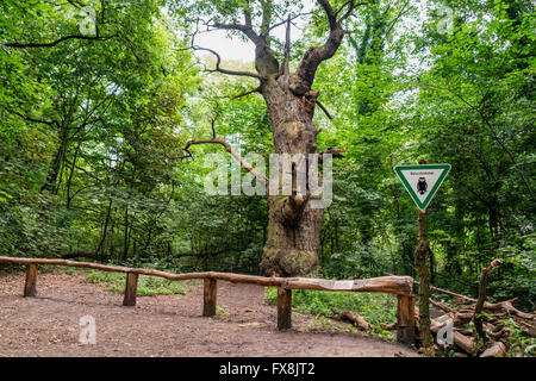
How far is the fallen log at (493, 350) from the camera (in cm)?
305.5
